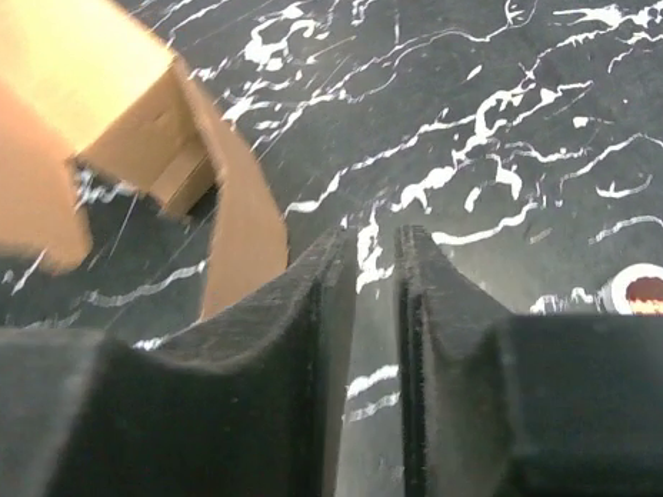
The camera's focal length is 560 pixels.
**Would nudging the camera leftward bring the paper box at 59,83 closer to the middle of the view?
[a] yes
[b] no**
[a]

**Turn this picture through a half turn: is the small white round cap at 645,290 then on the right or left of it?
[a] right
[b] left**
[b]

